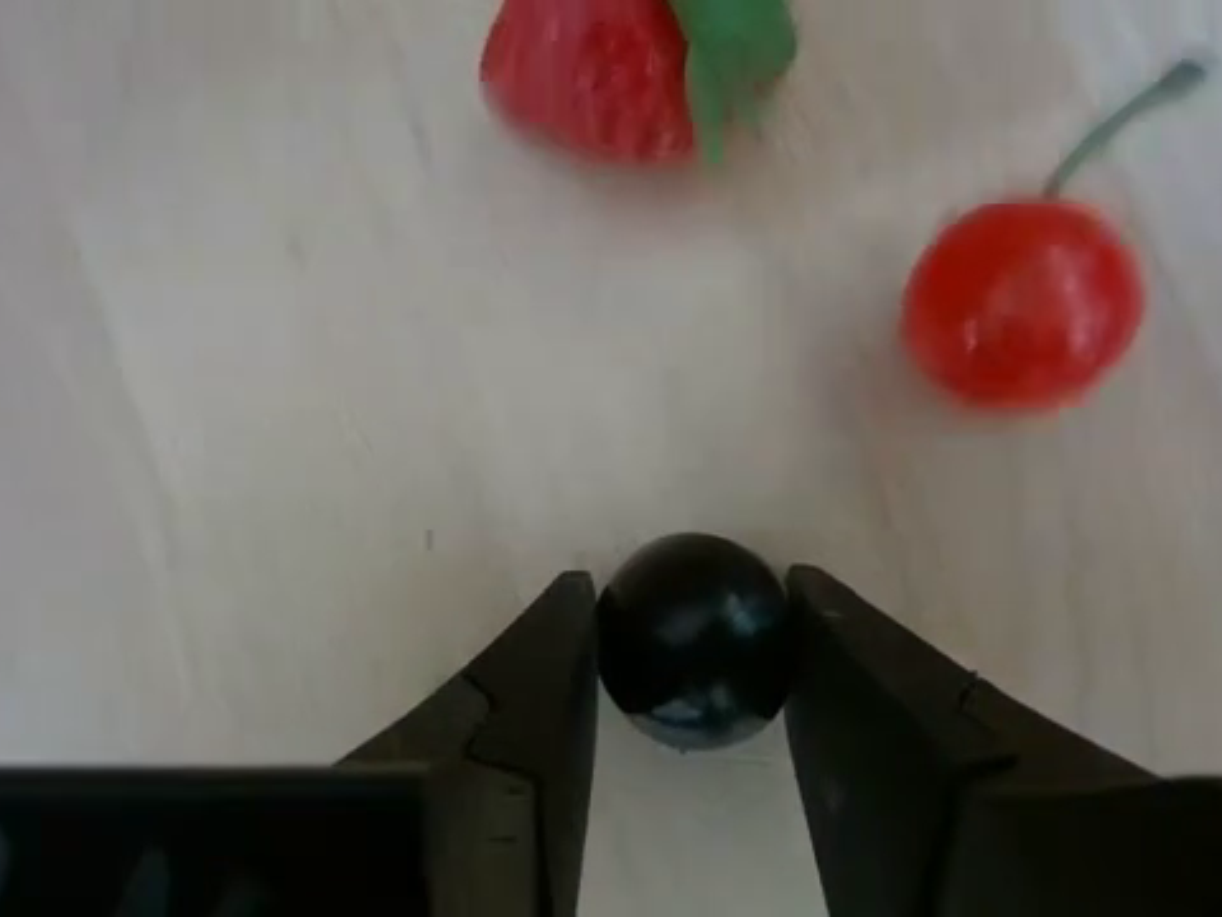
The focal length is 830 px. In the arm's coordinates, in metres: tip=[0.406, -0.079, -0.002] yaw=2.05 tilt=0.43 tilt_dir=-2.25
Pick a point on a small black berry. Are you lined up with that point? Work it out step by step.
Small black berry: at (693, 635)
Where the gripper would land: (695, 610)
Error right in the picture ≈ 0.001 m
Error up in the picture ≈ 0.000 m
Picture right, in the arm's axes = (cos(yaw), sin(yaw)) = (cos(2.05), sin(2.05)) = (-0.461, 0.887)
Picture up, in the arm's axes = (-sin(yaw), cos(yaw)) = (-0.887, -0.461)
Move = error right × picture right + error up × picture up = 0.001 × (-0.461, 0.887) + 0.000 × (-0.887, -0.461) = (0.000, 0.001) m
Target = tip + move = (0.406, -0.079) + (0.000, 0.001) = (0.406, -0.078) m
Distance to move = √(0.000² + 0.001²) = 0.001 m
Lined up (within 0.02 m)? 0.001 < 0.02, so yes
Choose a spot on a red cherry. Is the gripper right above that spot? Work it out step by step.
Red cherry: at (1022, 301)
Where the gripper would land: (695, 610)
Error right in the picture ≈ 0.035 m
Error up in the picture ≈ 0.035 m
Picture right, in the arm's axes = (cos(yaw), sin(yaw)) = (cos(2.05), sin(2.05)) = (-0.461, 0.887)
Picture up, in the arm's axes = (-sin(yaw), cos(yaw)) = (-0.887, -0.461)
Move = error right × picture right + error up × picture up = 0.035 × (-0.461, 0.887) + 0.035 × (-0.887, -0.461) = (-0.047, 0.015) m
Target = tip + move = (0.406, -0.079) + (-0.047, 0.015) = (0.359, -0.064) m
Distance to move = √((-0.047)² + 0.015²) = 0.049 m
Lined up (within 0.02 m)? 0.049 ≥ 0.02, so no
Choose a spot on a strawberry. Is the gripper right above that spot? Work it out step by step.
Strawberry: at (609, 72)
Where the gripper would land: (695, 610)
Error right in the picture ≈ -0.007 m
Error up in the picture ≈ 0.061 m
Picture right, in the arm's axes = (cos(yaw), sin(yaw)) = (cos(2.05), sin(2.05)) = (-0.461, 0.887)
Picture up, in the arm's axes = (-sin(yaw), cos(yaw)) = (-0.887, -0.461)
Move = error right × picture right + error up × picture up = -0.007 × (-0.461, 0.887) + 0.061 × (-0.887, -0.461) = (-0.051, -0.034) m
Target = tip + move = (0.406, -0.079) + (-0.051, -0.034) = (0.355, -0.113) m
Distance to move = √((-0.051)² + (-0.034)²) = 0.061 m
Lined up (within 0.02 m)? 0.061 ≥ 0.02, so no
